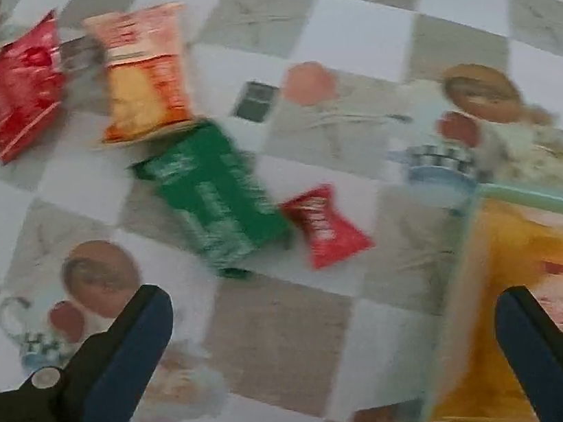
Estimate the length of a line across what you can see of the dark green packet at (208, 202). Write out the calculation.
Real span ≈ 3.9 cm
Edge pixels: (182, 221), (250, 173)
Apparent span = √((250 − 182)² + (221 − 173)²) = 83 px
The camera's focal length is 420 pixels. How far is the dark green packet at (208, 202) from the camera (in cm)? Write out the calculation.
Depth = focal length × real span / apparent span = 420 × 3.9 / 83 = 19.7 cm
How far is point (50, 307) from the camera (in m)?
0.19
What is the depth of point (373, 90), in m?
0.24
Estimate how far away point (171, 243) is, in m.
0.21
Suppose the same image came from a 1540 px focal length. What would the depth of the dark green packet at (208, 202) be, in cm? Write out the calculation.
Depth = focal length × real span / apparent span = 1540 × 3.9 / 83 = 72.4 cm
